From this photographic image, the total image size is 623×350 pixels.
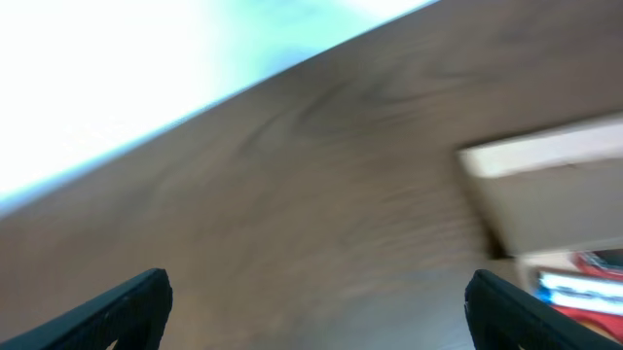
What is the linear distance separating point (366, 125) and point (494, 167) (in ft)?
0.56

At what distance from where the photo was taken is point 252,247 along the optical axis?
0.44m

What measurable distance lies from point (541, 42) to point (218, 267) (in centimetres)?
53.2

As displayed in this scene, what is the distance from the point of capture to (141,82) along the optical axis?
1.405 feet

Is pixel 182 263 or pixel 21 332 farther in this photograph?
pixel 21 332

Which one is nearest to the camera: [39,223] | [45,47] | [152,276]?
[152,276]

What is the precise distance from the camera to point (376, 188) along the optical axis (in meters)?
0.42

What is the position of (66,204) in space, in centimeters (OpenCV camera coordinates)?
(-43.6, 5.1, 55.2)

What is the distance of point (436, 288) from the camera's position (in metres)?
0.37

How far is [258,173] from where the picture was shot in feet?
1.54

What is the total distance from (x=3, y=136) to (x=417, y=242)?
59.1 cm

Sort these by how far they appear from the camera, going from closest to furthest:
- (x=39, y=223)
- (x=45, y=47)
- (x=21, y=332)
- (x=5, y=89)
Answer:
(x=45, y=47) → (x=5, y=89) → (x=21, y=332) → (x=39, y=223)

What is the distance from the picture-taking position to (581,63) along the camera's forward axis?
390 millimetres

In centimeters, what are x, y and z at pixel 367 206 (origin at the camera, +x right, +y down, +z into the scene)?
(7.0, 4.0, 41.7)

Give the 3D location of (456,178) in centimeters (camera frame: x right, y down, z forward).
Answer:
(17.9, 0.3, 39.7)

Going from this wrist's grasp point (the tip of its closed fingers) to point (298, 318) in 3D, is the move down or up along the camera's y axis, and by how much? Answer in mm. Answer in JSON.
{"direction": "down", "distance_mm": 150}

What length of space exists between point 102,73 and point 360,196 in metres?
0.37

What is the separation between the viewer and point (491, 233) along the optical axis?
0.37 meters

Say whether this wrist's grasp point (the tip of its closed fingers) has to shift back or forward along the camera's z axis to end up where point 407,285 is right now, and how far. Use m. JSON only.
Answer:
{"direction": "forward", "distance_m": 0.287}

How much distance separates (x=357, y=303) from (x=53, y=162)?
559 millimetres

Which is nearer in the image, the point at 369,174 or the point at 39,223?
the point at 369,174

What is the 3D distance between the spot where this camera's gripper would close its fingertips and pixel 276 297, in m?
0.35

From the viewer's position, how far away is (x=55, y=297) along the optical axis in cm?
51.2

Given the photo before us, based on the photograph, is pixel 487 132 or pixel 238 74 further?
pixel 238 74

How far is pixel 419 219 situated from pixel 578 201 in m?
0.18

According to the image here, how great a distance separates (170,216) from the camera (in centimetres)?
49.1

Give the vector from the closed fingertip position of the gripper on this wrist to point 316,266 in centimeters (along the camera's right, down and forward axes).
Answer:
(0.5, 8.6, 32.0)
